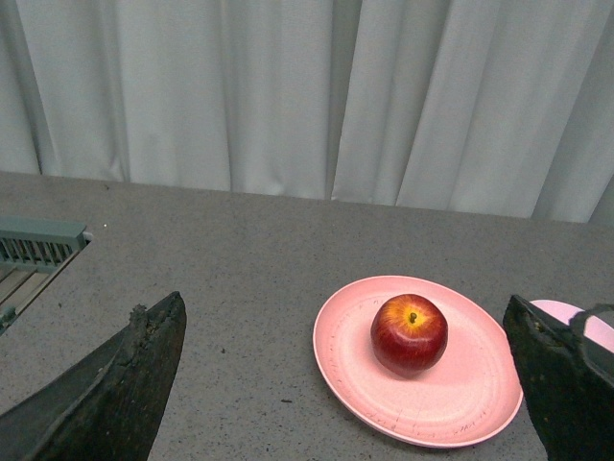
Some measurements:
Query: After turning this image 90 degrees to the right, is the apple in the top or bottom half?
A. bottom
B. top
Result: A. bottom
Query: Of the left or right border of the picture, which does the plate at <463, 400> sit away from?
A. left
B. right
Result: A. left
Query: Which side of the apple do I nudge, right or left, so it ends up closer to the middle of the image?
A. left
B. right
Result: B. right
